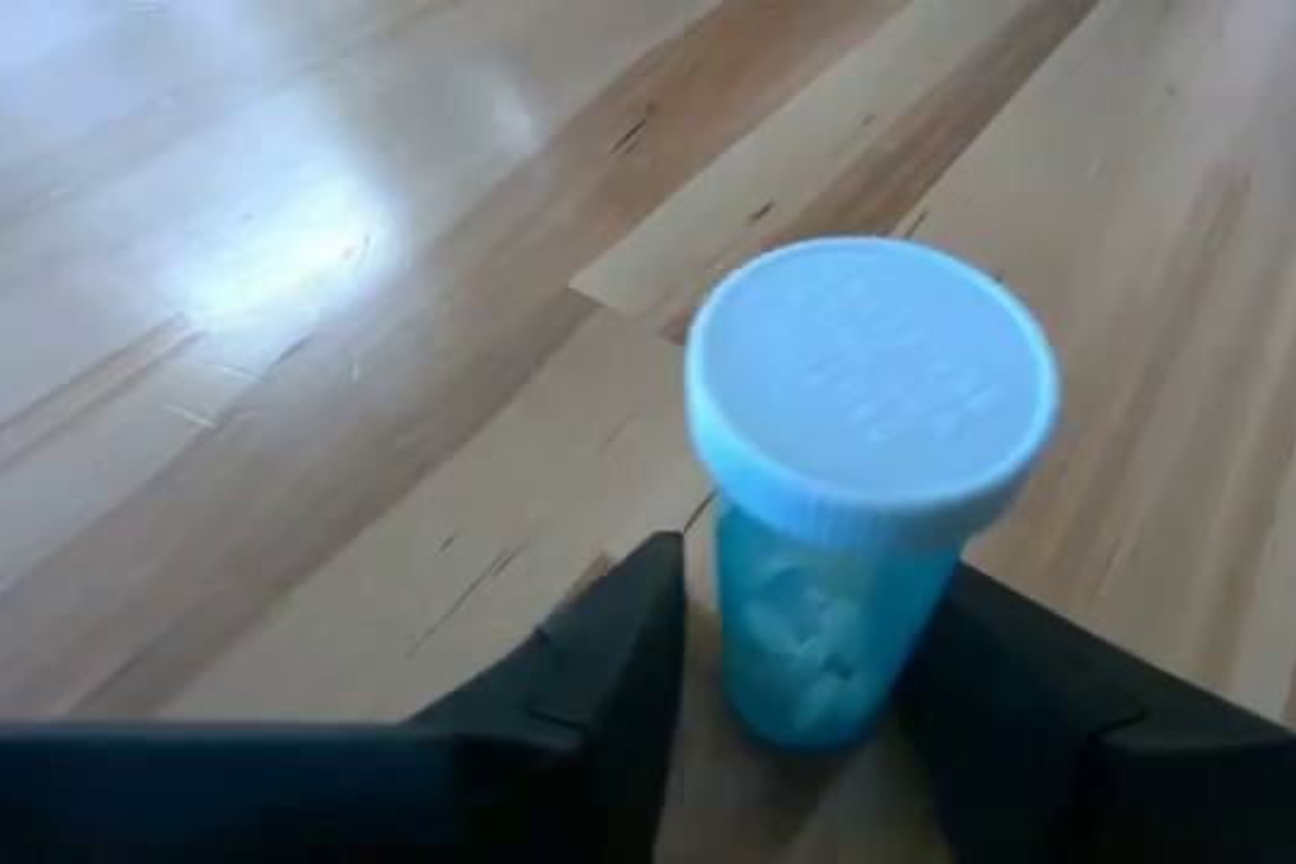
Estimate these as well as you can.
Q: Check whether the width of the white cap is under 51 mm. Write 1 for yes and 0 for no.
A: 1
